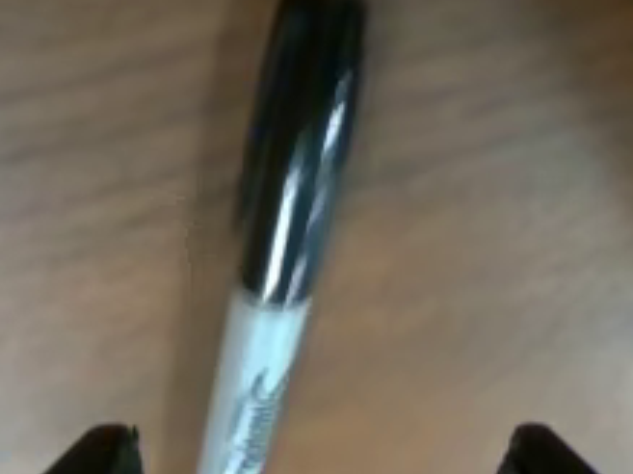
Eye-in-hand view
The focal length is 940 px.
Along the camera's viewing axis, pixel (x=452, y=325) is 6.7 in out.
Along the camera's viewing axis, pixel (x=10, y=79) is 5.0 in out.
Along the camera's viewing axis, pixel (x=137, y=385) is 6.7 in out.
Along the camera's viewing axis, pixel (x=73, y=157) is 5.4 in out.
